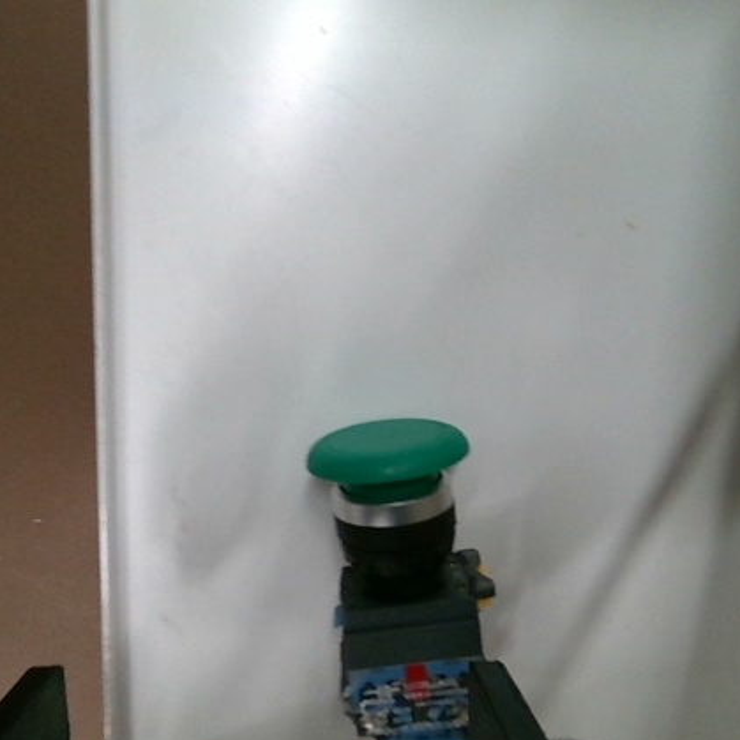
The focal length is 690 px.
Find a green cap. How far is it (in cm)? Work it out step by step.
Position in the image: (389, 460)
Edges: (308, 460), (460, 460)
Span in pixels = 460 - 308 = 152 px
Actual span ≈ 3.6 cm
Depth = focal length × actual span / span in pixels = 690 × 3.6 / 152 = 16.3 cm
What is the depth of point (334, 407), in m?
0.18
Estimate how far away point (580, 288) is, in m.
0.17
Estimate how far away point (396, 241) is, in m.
0.17
